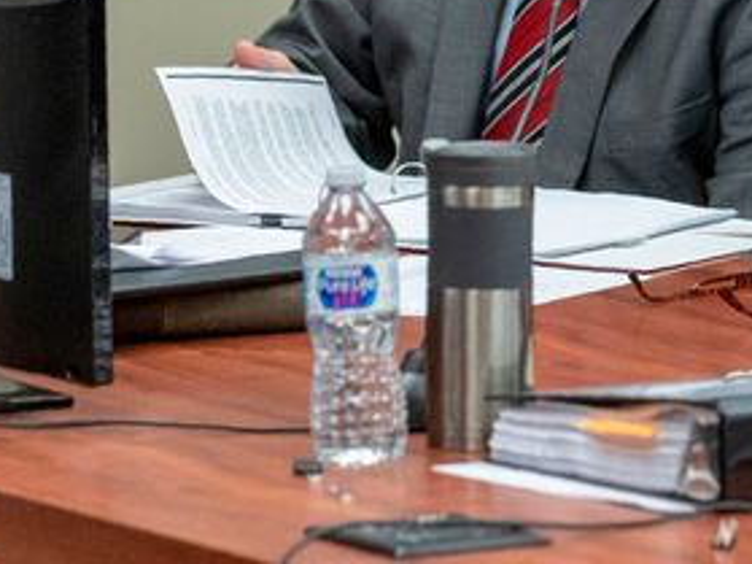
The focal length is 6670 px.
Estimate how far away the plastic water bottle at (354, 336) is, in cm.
489.8
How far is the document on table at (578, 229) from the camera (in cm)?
669.9
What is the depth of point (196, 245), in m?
6.359
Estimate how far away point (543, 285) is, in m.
6.215
